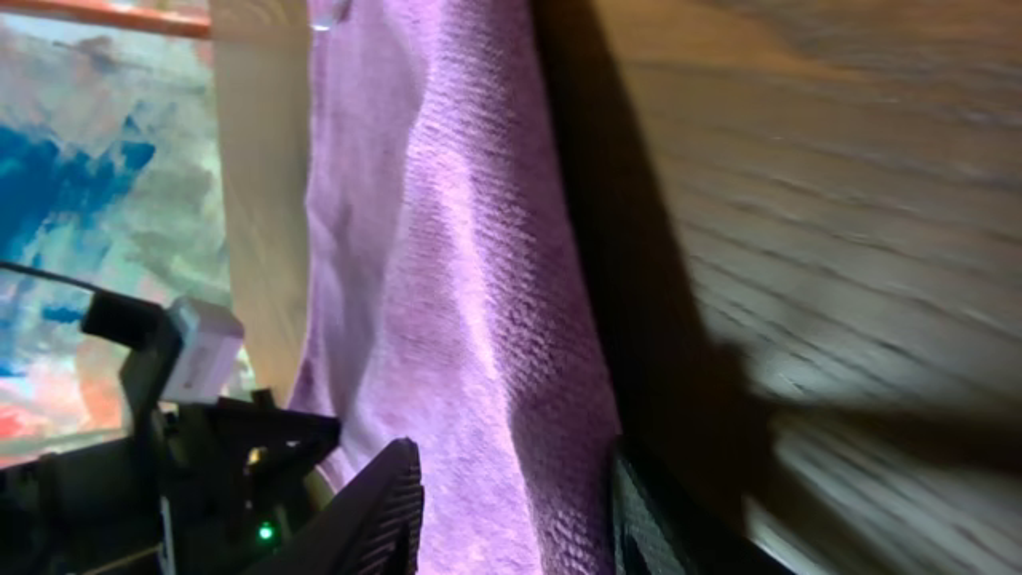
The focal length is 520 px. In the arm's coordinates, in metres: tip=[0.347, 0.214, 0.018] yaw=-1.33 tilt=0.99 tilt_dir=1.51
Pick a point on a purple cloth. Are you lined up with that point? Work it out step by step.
Purple cloth: at (452, 361)
Going straight down, the gripper lands at: (550, 459)
Offset right in the picture: about -0.064 m
Offset up in the picture: about -0.001 m
Picture right, in the arm's axes = (cos(yaw), sin(yaw)) = (cos(-1.33), sin(-1.33)) = (0.238, -0.971)
Picture up, in the arm's axes = (-sin(yaw), cos(yaw)) = (0.971, 0.238)
Move = offset right * picture right + offset up * picture up = -0.064 * (0.238, -0.971) + (-0.001) * (0.971, 0.238) = (-0.016, 0.062) m
Target = tip + move = (0.347, 0.214) + (-0.016, 0.062) = (0.331, 0.276) m
Length of the move = sqrt((-0.016)^2 + 0.062^2) = 0.064 m
Lined up (within 0.02 m)? 0.064 >= 0.02, so no
